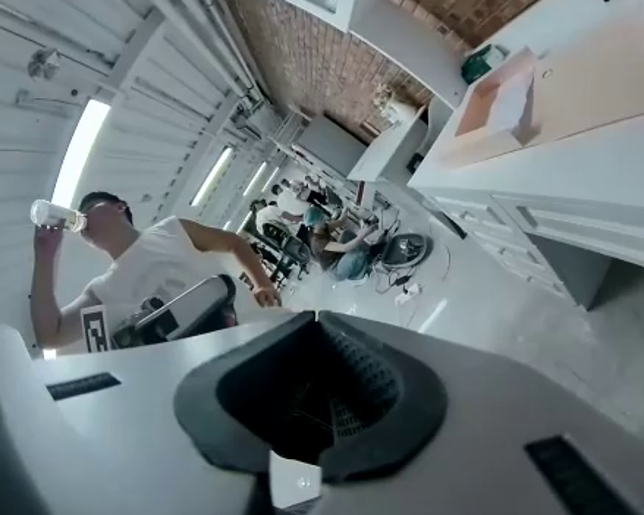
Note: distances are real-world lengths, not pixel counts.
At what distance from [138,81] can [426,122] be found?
8.059 ft

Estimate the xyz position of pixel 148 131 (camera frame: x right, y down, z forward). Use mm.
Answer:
(-1970, -1315, 1835)

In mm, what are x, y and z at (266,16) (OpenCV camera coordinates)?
(-426, -1746, 1018)

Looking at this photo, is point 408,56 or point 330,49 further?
point 330,49

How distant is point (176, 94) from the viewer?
1795mm

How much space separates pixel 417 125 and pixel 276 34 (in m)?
1.386

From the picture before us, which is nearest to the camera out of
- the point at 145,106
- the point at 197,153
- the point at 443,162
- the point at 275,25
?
the point at 443,162

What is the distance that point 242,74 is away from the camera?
197.1 cm

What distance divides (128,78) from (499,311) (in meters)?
2.742

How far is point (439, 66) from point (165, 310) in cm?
104.2

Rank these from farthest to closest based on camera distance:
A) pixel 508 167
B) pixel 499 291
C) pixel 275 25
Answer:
pixel 275 25, pixel 499 291, pixel 508 167

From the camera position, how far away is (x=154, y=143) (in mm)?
2059

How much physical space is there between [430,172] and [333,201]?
9.552 feet

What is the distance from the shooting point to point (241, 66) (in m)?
1.832

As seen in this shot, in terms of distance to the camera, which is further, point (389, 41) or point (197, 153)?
point (197, 153)

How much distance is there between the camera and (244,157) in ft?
14.357

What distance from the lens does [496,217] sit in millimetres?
467

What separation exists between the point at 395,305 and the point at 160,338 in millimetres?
1701

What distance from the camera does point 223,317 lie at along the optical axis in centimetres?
22.1

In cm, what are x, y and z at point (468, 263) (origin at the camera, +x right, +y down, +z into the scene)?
(90.5, 6.8, 125.5)

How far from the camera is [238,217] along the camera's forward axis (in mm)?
4747

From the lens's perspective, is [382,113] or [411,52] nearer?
[411,52]

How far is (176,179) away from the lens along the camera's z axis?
3010mm
